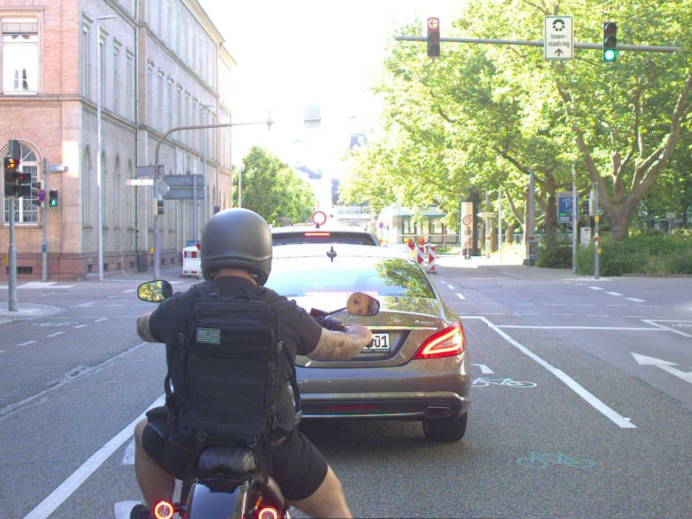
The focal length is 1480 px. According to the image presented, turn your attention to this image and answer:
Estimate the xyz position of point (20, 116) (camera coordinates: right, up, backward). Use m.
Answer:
(-10.62, 4.62, -48.55)

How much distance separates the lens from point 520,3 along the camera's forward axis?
2272 inches

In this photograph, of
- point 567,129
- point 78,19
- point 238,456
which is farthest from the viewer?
point 567,129

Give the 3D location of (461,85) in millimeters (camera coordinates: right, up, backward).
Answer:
(5884, 8783, -75211)

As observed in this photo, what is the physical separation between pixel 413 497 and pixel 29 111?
4175 centimetres

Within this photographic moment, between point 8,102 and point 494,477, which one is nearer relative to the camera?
point 494,477

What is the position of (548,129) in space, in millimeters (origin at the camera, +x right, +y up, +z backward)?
(8055, 5132, -58945)

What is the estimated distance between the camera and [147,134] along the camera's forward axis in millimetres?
59960

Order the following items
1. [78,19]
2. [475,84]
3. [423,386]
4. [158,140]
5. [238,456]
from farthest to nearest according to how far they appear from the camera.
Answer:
1. [475,84]
2. [158,140]
3. [78,19]
4. [423,386]
5. [238,456]

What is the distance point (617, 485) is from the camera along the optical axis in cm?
917

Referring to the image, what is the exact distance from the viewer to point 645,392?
14.6 meters

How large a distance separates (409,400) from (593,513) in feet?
5.87

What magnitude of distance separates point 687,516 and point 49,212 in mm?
42642

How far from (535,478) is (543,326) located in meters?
15.8

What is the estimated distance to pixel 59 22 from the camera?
48.5m

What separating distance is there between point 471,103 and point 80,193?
107 feet

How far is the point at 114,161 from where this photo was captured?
48.9m

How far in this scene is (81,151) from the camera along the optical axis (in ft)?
159

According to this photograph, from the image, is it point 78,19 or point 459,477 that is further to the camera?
point 78,19

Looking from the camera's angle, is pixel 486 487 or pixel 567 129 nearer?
pixel 486 487

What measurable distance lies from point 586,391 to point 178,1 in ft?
183

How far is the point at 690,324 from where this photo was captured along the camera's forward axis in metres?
26.3

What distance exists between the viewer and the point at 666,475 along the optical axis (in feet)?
31.1
